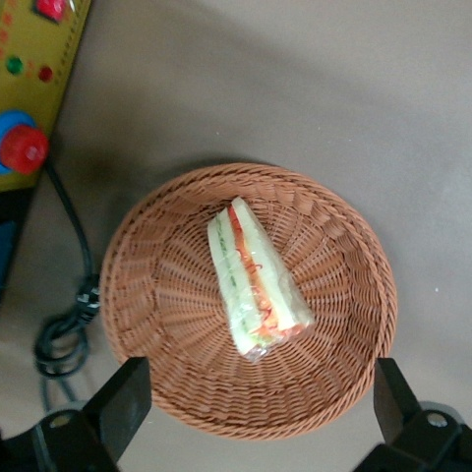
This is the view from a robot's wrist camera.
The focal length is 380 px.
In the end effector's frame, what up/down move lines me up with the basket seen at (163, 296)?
5.0 cm down.
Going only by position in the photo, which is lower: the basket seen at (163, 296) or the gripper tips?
The gripper tips.
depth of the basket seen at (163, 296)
41.6 cm.
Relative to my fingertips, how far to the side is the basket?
12.8 cm to the left.
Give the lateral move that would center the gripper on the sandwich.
2.0 cm to the left.
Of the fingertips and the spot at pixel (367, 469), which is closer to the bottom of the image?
The spot at pixel (367, 469).
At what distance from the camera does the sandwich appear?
31.5 cm.
